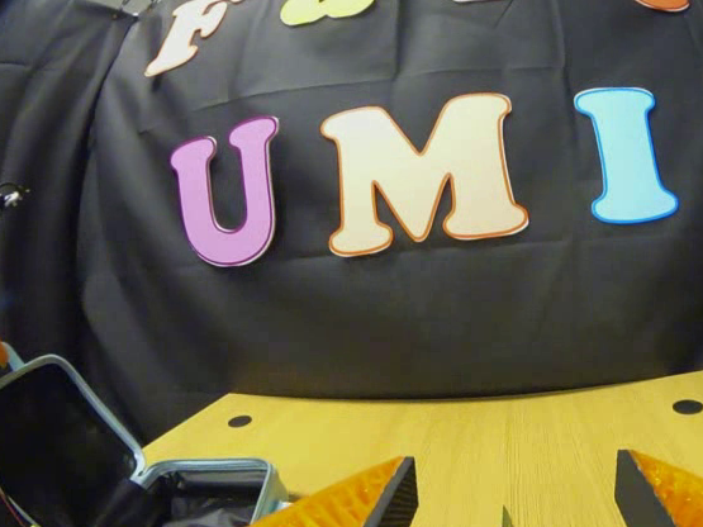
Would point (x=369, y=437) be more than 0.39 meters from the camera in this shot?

yes

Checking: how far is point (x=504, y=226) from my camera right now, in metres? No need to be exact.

About 0.68 meters from the camera.

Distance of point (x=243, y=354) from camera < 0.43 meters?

no

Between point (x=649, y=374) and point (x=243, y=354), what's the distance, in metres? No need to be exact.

approx 0.86 meters

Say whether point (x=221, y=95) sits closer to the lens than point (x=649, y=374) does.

no

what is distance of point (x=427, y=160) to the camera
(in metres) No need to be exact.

It's 0.73 meters away.

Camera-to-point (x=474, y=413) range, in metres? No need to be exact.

Maybe 0.65 meters.

